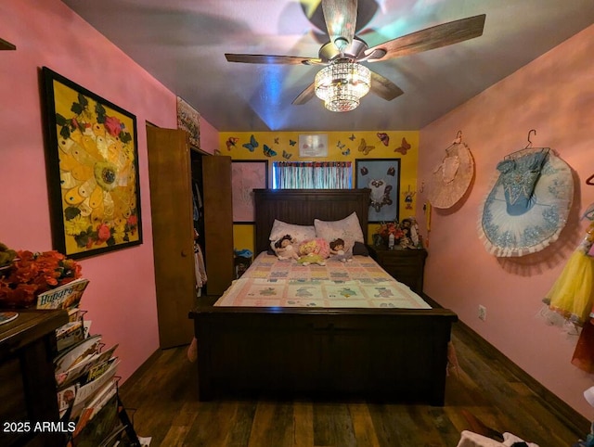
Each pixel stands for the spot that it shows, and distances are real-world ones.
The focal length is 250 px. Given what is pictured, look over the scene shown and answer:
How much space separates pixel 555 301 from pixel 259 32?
2.23m

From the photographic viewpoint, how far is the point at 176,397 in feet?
5.68

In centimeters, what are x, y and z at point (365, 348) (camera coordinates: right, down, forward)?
(43, 80, 161)

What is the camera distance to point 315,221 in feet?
11.0

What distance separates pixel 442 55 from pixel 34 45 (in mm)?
2277

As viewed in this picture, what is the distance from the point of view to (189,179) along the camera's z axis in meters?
2.24

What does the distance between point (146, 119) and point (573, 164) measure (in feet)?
9.72

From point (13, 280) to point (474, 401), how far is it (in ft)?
8.15

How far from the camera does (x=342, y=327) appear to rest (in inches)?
63.0

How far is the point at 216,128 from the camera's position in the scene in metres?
3.46

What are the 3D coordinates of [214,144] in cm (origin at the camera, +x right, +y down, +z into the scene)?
(-114, -110, 351)

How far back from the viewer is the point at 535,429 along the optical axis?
1477 millimetres

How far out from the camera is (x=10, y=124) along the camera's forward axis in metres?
1.08

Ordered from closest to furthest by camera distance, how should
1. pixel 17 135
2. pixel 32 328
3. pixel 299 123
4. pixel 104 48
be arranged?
pixel 32 328
pixel 17 135
pixel 104 48
pixel 299 123

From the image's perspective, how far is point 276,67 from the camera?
6.01ft

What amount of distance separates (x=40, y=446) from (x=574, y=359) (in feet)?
7.75

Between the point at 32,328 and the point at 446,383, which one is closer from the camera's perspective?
the point at 32,328

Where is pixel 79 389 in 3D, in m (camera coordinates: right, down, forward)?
(-0.81, 0.62, 0.94)

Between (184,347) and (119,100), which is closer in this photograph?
(119,100)

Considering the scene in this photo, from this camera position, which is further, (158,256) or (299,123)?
(299,123)

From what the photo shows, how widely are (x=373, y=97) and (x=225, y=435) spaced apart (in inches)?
112

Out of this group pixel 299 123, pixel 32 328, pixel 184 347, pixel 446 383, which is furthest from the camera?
pixel 299 123

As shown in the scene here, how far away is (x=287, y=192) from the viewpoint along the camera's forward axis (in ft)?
11.4
